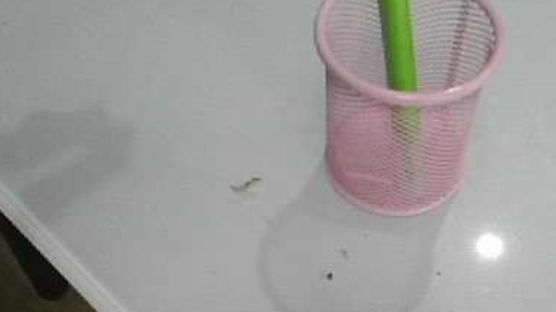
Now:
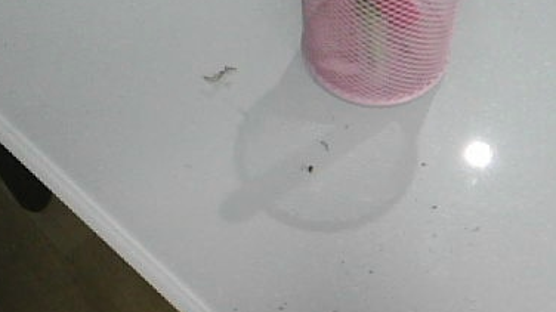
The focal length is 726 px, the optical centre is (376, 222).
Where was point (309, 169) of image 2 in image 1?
[329, 276]
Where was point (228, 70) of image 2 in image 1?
[254, 180]
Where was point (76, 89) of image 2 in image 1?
[110, 196]
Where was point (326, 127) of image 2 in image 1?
[345, 236]
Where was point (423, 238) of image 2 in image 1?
out of view
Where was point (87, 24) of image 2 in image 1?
[124, 135]
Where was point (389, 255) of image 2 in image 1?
out of view
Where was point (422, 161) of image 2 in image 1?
[438, 270]
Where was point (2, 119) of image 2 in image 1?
[38, 224]
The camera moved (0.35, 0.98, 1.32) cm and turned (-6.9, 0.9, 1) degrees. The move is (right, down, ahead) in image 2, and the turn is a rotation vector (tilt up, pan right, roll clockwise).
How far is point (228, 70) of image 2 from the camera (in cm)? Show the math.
Same point in image 1: (254, 180)
Lens distortion: small
With the camera's turn undone = (254, 180) rotated by (6.9, -0.9, -1) degrees = (239, 93)
Parallax in y = 93 - 70 = 23 px
Pixels from centre = 93 - 222 = -129 px
Depth = (focal length · move down - pixels from centre · move ahead) / parallax = (726 · 0.98 - (-129) · 1.32) / 23 = (711.48 - (-170.28)) / 23 = 881.76 / 23 = 38.3 cm
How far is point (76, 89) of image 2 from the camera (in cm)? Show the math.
Same point in image 1: (110, 196)
Lens distortion: small
With the camera's turn undone = (110, 196) rotated by (6.9, -0.9, -1) degrees = (93, 112)
Parallax in y = 112 - 89 = 23 px
Pixels from centre = 112 - 222 = -110 px
Depth = (focal length · move down - pixels from centre · move ahead) / parallax = (726 · 0.98 - (-110) · 1.32) / 23 = (711.48 - (-145.2)) / 23 = 856.68 / 23 = 37.2 cm
